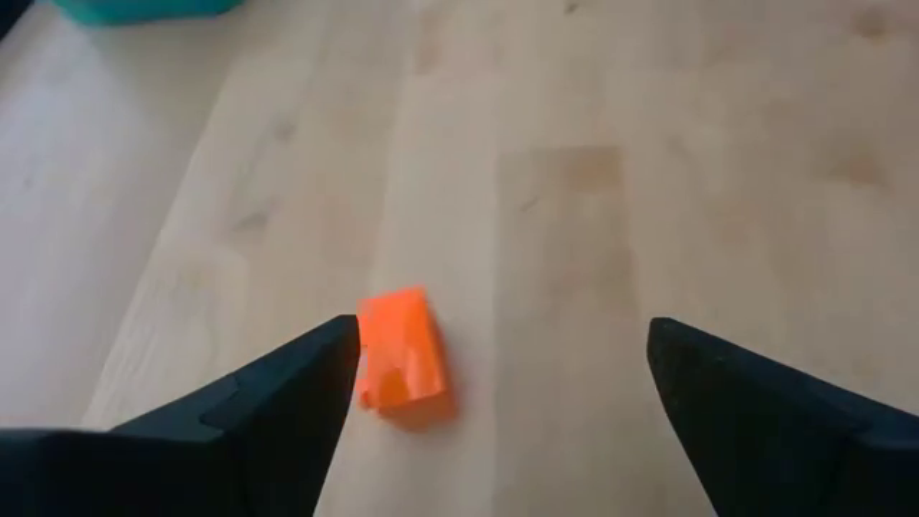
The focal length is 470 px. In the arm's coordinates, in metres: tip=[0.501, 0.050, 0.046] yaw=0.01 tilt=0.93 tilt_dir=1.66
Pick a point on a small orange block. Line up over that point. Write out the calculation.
Small orange block: pixel (399, 352)
Where the gripper would land: (510, 399)
Gap right in the image ≈ -0.029 m
Gap up in the image ≈ 0.005 m
Image right, in the arm's axes = (cos(yaw), sin(yaw)) = (cos(0.01), sin(0.01)) = (1.000, 0.010)
Image up, in the arm's axes = (-sin(yaw), cos(yaw)) = (-0.010, 1.000)
Move = gap right × image right + gap up × image up = -0.029 × (1.000, 0.010) + 0.005 × (-0.010, 1.000) = (-0.029, 0.005) m
Goal = tip + move = (0.501, 0.050) + (-0.029, 0.005) = (0.472, 0.055) m
Distance to move = √((-0.029)² + 0.005²) = 0.029 m
Lined up before the move (within 0.02 m)? 0.029 ≥ 0.02, so no
